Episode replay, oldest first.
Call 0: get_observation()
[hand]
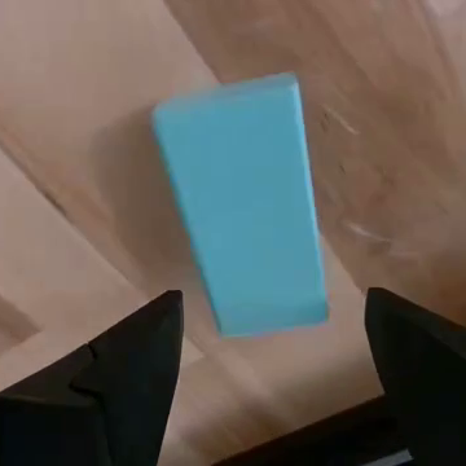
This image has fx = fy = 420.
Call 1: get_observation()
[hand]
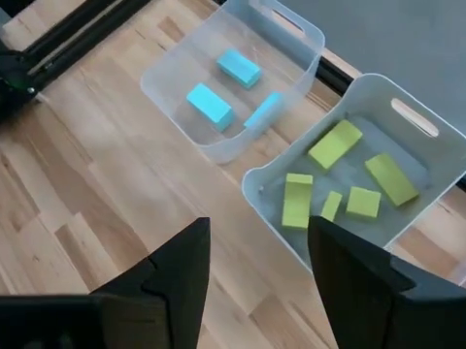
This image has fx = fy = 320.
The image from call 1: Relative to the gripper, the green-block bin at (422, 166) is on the right.
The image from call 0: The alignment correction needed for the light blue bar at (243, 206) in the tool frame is 1.0 centimetres to the left and 2.9 centimetres up.
